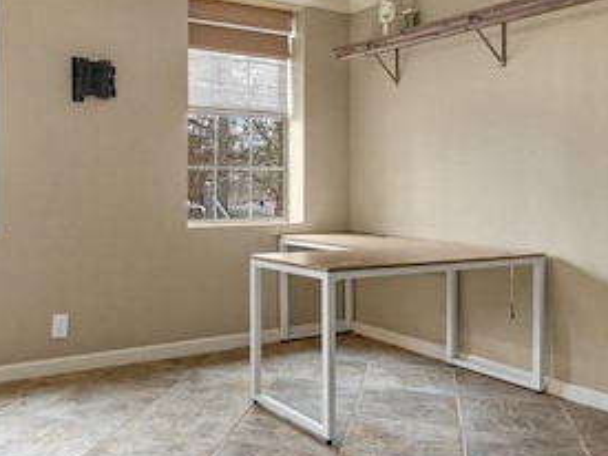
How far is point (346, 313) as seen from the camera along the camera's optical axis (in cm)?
505

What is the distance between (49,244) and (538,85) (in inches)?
109

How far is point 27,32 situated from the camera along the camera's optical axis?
358 cm

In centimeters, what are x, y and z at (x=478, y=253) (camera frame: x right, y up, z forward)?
(88, -12, 372)

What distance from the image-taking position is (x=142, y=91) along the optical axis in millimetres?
4041

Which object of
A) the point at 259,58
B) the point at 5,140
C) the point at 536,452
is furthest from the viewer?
the point at 259,58

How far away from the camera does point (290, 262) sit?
3.26m

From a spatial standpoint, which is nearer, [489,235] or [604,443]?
[604,443]

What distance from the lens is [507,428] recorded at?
3.26 meters

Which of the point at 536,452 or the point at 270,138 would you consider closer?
the point at 536,452

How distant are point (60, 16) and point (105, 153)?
0.81 meters

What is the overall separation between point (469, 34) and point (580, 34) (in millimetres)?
689

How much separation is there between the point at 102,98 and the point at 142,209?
70 cm

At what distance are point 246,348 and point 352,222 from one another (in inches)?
47.0

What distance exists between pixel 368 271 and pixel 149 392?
1322mm

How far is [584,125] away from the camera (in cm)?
356

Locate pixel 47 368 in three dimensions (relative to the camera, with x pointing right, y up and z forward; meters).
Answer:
(-1.43, -0.78, 3.78)

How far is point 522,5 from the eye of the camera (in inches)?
143

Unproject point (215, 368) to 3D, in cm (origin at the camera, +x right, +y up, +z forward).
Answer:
(-52, -80, 404)

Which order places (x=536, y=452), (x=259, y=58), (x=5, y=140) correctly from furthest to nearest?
1. (x=259, y=58)
2. (x=5, y=140)
3. (x=536, y=452)

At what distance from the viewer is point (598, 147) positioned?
3514 millimetres

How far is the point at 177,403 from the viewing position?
11.2 feet

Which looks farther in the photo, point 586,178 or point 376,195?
point 376,195
